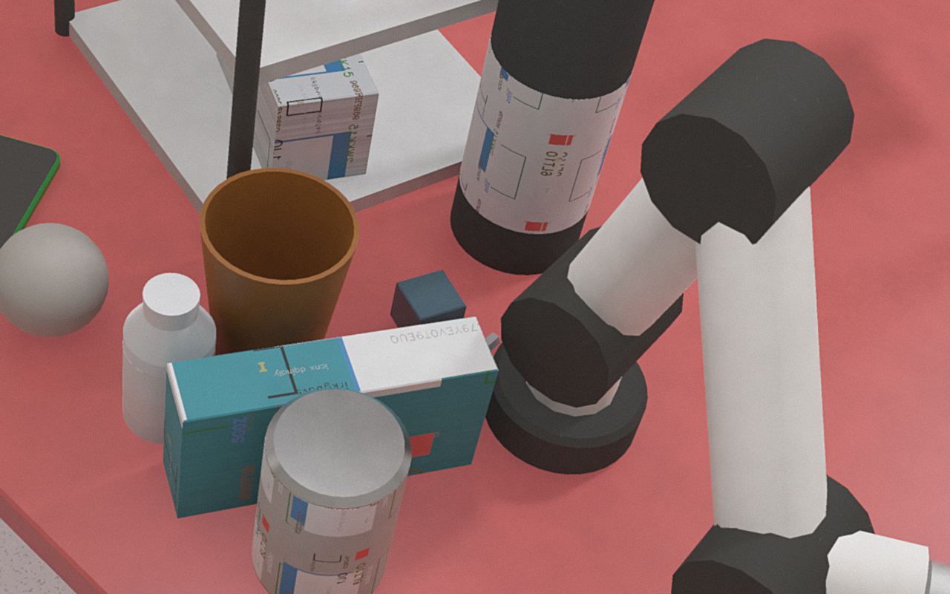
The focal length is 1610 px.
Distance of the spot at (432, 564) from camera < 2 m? yep
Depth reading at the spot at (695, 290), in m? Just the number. 1.071
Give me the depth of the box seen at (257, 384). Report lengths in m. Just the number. 0.845
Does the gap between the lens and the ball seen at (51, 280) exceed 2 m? nope
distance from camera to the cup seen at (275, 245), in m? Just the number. 0.954
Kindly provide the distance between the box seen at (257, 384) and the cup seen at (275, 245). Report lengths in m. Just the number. 0.133
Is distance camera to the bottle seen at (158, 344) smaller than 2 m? yep
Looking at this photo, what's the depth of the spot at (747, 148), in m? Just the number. 0.725
